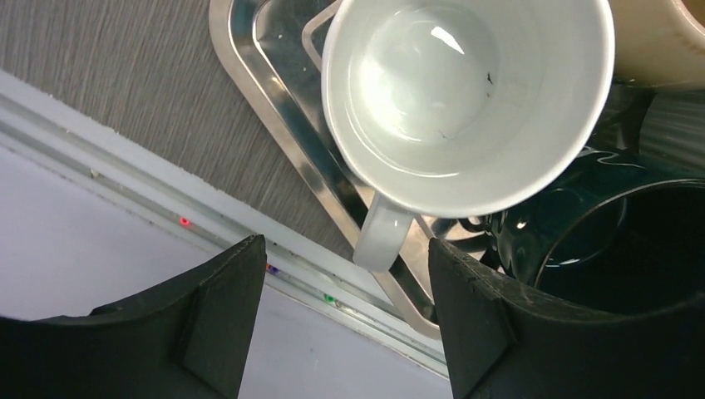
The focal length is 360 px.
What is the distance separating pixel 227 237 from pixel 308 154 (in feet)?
0.33

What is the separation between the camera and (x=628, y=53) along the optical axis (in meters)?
0.12

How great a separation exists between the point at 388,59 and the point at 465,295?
0.14m

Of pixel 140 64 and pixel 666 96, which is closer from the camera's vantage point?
pixel 666 96

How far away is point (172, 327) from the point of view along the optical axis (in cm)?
7.3

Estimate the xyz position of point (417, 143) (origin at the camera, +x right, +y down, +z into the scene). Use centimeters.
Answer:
(3.7, -3.3, 20.3)

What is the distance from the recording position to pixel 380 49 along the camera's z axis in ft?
0.62

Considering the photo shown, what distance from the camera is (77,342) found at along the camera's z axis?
48mm

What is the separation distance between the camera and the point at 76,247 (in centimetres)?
22.5

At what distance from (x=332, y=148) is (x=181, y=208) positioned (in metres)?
0.12

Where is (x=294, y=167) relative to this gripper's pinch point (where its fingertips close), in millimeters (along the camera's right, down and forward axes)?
(-32, -39, 69)

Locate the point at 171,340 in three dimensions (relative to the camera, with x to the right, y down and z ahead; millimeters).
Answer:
(-37, 28, 72)

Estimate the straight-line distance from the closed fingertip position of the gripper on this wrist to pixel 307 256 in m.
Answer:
0.11

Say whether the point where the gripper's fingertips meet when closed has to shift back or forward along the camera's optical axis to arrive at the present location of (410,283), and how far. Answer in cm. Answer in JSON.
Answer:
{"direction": "forward", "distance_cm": 8.7}

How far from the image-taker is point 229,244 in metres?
0.26

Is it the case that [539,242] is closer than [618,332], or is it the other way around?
[618,332]

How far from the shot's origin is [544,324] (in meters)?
0.06

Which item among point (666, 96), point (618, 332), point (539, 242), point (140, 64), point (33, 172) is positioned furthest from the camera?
point (33, 172)

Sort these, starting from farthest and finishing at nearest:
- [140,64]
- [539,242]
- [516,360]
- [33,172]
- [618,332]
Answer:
[33,172], [140,64], [539,242], [516,360], [618,332]

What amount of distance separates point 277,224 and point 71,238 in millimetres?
132

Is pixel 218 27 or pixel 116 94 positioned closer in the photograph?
pixel 218 27

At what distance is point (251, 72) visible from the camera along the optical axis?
0.19m

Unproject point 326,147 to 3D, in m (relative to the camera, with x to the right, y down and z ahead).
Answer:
(-0.015, -0.032, 0.212)

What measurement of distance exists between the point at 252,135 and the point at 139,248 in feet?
0.39

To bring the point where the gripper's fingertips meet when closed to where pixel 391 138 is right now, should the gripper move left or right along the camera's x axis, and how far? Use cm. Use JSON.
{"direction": "right", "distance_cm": 2.4}

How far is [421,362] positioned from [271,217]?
0.620ft

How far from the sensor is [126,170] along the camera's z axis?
0.24 metres
